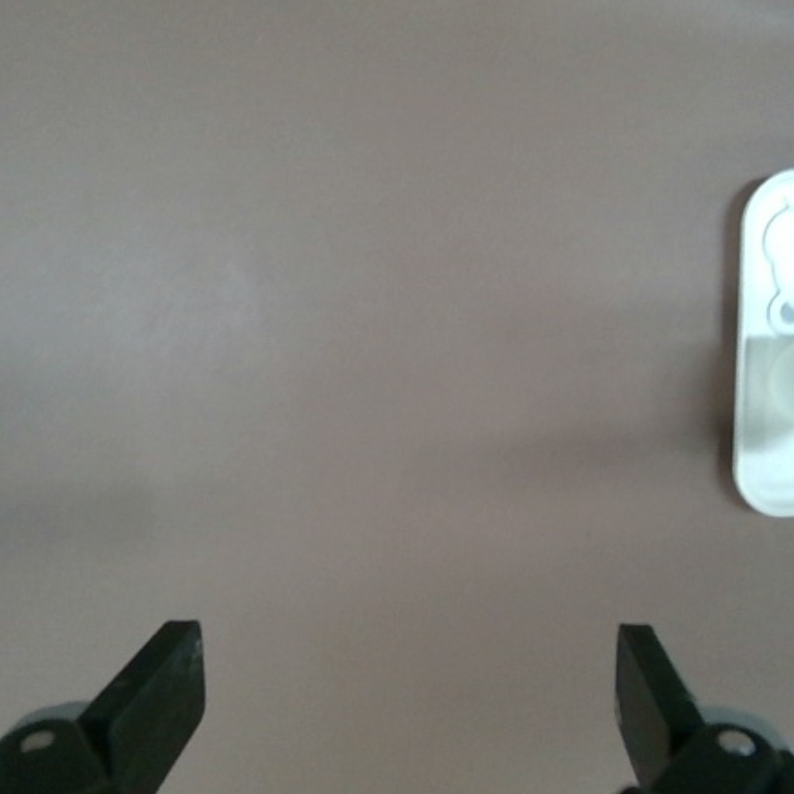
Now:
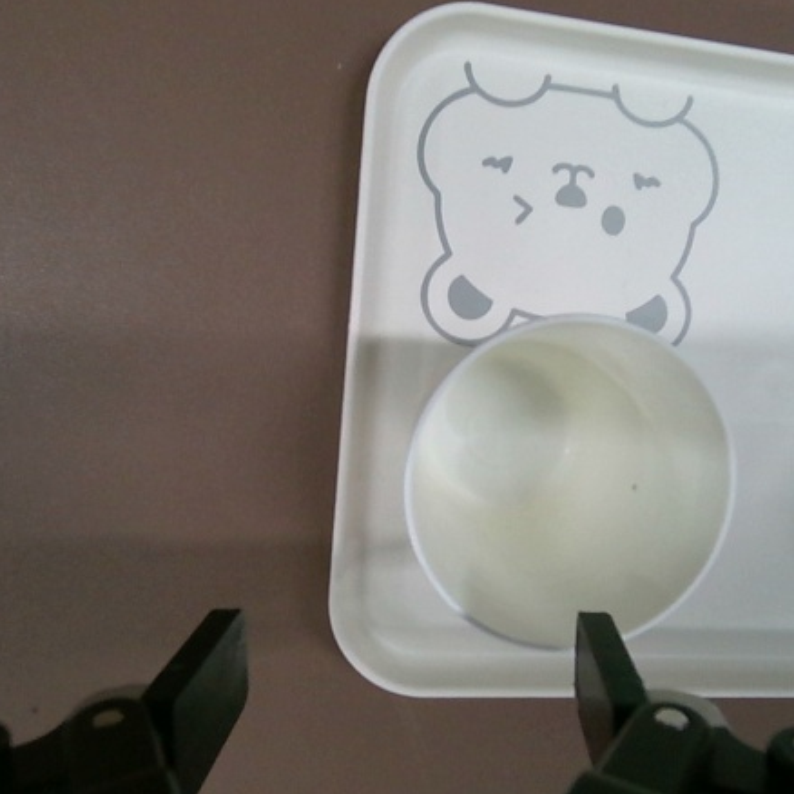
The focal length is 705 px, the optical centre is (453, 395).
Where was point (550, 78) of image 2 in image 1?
out of view
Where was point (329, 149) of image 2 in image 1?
[717, 246]
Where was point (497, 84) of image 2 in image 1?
out of view
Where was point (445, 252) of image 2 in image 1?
[777, 291]
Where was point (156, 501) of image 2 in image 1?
[642, 427]
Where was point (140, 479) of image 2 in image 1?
[635, 417]
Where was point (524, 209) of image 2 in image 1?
out of view
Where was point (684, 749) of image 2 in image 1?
on the gripper
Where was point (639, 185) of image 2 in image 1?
out of view
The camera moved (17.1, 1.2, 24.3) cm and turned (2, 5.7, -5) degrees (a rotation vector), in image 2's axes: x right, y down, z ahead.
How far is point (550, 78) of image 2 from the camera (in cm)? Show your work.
Match in image 1: out of view, so can't triangulate
Depth: about 22.8 cm
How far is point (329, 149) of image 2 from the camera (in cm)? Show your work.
Match in image 1: (717, 246)
Lens distortion: small
Corrected for the turn = (717, 246) rotated by (-2, -5.7, 5) degrees = (649, 295)
Shift in x = 649 - 329 = 320 px
Pixels from centre = 649 - 453 = 196 px
Depth = (focal length * move right - pixels from centre * move ahead) / shift = (705 * 17.1 - 196 * 24.3) / 320 = (12055.5 - 4762.8) / 320 = 7292.7 / 320 = 22.8 cm
